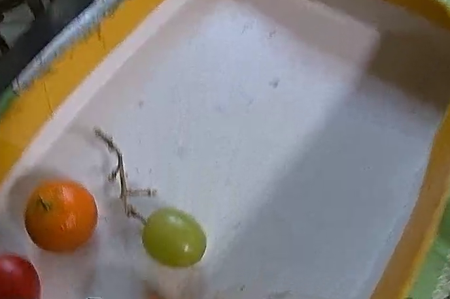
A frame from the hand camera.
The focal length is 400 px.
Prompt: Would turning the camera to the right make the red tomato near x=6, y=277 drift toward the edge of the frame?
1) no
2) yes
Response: 2) yes

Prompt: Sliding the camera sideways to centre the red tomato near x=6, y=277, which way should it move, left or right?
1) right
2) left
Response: 2) left

